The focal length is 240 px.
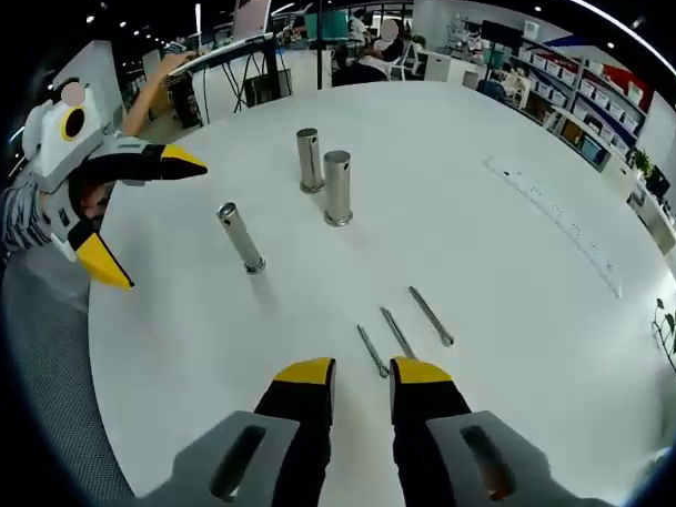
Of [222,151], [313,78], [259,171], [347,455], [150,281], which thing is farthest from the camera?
[313,78]

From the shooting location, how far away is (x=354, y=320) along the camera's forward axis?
15.8cm

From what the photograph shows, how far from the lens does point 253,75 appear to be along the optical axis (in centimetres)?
152.7

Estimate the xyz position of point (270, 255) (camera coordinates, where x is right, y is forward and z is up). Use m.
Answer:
(-0.057, 0.192, -0.002)

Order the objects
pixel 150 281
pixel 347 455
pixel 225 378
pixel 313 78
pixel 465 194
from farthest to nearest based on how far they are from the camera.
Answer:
pixel 313 78 → pixel 465 194 → pixel 150 281 → pixel 225 378 → pixel 347 455

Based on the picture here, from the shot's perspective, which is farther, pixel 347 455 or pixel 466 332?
pixel 466 332

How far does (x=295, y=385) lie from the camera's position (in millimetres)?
83

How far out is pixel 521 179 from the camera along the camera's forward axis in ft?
0.881

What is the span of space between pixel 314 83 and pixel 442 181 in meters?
2.010

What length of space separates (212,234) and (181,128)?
11.778ft

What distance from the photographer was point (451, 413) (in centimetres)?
5.5

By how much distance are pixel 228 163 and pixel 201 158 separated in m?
0.074

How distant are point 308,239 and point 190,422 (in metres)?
0.179

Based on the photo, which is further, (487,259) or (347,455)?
(487,259)

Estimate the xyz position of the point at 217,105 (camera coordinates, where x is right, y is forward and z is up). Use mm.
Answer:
(-1033, 1500, 1238)

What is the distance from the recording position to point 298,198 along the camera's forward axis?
23.5cm

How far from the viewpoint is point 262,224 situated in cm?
21.3

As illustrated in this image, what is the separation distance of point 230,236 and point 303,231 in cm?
7.4

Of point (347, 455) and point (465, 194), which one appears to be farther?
point (465, 194)

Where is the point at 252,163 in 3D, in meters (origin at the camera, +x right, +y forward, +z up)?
(-0.114, 0.282, 0.119)

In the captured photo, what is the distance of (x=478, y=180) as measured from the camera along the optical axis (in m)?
0.257

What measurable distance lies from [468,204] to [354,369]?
206 millimetres

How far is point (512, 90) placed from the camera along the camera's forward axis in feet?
7.400
